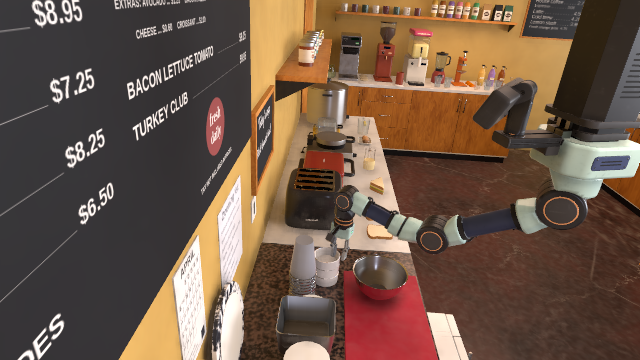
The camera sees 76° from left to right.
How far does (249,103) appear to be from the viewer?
122.7 cm

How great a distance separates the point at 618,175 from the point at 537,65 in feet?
16.708

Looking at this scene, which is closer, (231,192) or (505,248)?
(231,192)

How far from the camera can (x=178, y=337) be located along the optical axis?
79.4cm

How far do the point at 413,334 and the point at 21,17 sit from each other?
1277 millimetres

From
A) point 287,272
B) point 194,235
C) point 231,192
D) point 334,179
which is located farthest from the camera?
point 334,179

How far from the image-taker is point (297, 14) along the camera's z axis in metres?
2.746

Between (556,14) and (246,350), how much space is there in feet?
18.230

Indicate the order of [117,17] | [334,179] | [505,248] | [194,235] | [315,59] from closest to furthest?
1. [117,17]
2. [194,235]
3. [334,179]
4. [315,59]
5. [505,248]

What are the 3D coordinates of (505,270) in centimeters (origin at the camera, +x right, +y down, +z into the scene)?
(146.2, 71.3, 320.3)

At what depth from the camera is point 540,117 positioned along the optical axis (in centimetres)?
559.7

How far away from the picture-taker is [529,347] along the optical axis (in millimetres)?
2505

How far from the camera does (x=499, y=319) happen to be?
8.888ft

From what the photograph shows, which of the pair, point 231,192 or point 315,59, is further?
point 315,59

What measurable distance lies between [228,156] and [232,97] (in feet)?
0.482

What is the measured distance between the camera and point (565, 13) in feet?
16.450

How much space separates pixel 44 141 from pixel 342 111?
2964mm

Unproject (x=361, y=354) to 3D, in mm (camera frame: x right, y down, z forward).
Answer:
(124, 522, 1215)

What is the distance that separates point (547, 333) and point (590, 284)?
795 millimetres

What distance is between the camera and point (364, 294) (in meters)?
1.456

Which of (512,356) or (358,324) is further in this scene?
(512,356)

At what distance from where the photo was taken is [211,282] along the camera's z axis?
1012 mm

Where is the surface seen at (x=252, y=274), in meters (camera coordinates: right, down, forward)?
(-0.256, 0.358, 1.542)
